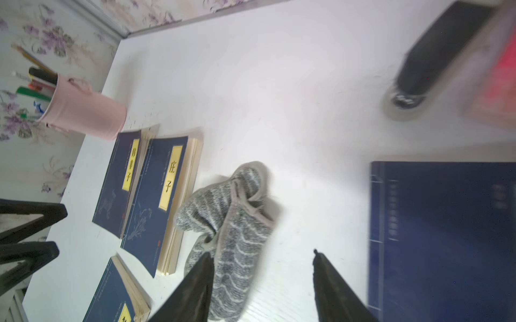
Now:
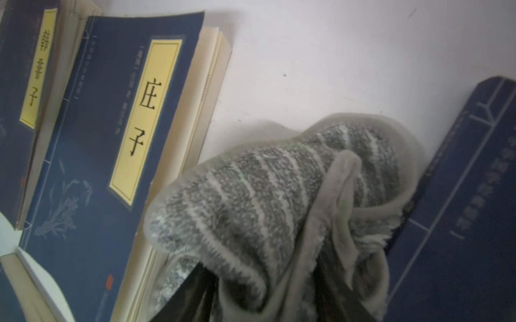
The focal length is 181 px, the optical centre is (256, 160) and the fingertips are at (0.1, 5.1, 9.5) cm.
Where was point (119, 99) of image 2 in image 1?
[161, 170]
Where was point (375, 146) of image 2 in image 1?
[251, 173]
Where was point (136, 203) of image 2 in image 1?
[168, 209]
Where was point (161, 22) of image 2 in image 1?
[175, 139]
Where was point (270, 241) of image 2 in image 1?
[212, 218]
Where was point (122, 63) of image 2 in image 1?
[162, 156]
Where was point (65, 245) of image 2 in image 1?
[141, 239]
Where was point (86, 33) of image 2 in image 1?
[149, 146]
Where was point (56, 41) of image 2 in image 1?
[138, 152]
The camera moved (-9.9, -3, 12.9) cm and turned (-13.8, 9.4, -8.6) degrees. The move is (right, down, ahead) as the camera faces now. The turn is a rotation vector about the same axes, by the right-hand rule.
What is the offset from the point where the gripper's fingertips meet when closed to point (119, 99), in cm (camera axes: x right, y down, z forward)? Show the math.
Match in image 1: (161, 170)
Lens distortion: small, but non-square pixels can throw off triangulation
Estimated depth ≈ 13.1 cm
Right of the camera ≈ -10.0 cm
Down from the camera ≈ -4.1 cm
Offset = (right, down, depth) - fingertips = (-10.0, -4.1, 13.1) - (0.1, 5.1, 9.5) = (-10.1, -9.2, 3.6) cm
Between the fingers? no
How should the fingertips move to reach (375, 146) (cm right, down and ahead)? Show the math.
Match in image 1: (251, 173)
Lens distortion: small
Corrected for the turn = (251, 173) rotated by (13.8, -9.4, 8.6) degrees = (222, 126)
Parallax in x = 222 - 375 = -153 px
Pixels from centre = 222 - 256 = -34 px
Depth = (focal length · move right - pixels from centre · move ahead) / parallax = (181 · (-9.9) - (-34) · 12.9) / (-153) = (-1791.9 - (-438.6)) / (-153) = -1353.3 / (-153) = 8.8 cm
Right of the camera = (x - centre x) · depth / focal length = (375 - 256) · 8.8 / 181 = 5.8 cm
Down from the camera = (y - centre y) · depth / focal length = (146 - 160) · 8.8 / 181 = -0.7 cm
Offset = (right, down, depth) - fingertips = (5.8, -0.7, 8.8) - (0.1, 5.1, 9.5) = (5.7, -5.8, -0.7) cm
Between the fingers? no
